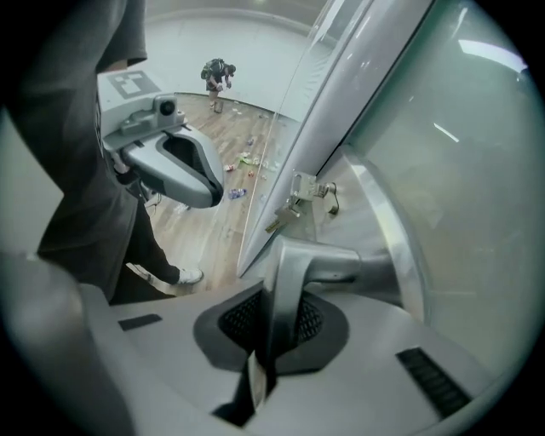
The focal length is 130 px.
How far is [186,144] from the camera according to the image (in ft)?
0.44

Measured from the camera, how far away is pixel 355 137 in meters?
0.12

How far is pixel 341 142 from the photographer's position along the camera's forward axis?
0.459 ft

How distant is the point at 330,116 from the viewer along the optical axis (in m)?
0.12

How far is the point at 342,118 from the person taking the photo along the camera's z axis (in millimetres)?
116

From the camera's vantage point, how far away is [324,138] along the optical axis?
141 millimetres

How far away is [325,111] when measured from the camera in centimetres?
11.9
